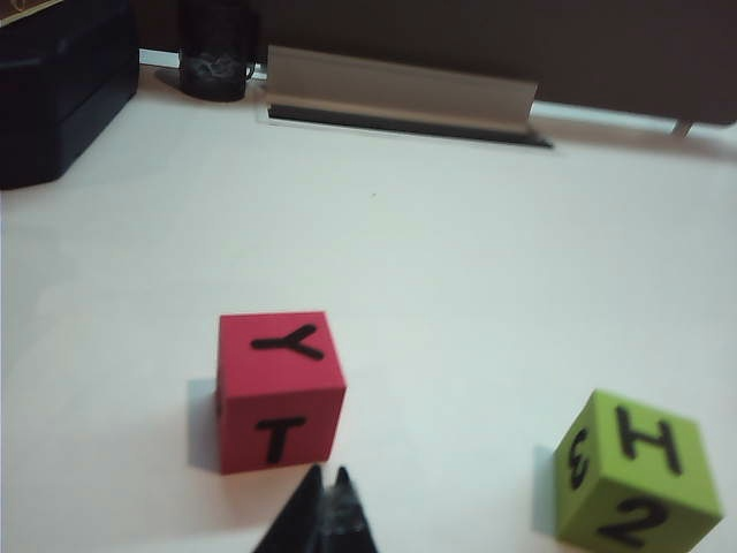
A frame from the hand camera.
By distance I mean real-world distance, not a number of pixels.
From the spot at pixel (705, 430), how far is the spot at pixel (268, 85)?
Somewhere around 578 millimeters.

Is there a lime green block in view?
Yes

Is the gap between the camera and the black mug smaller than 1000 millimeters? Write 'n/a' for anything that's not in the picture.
Yes

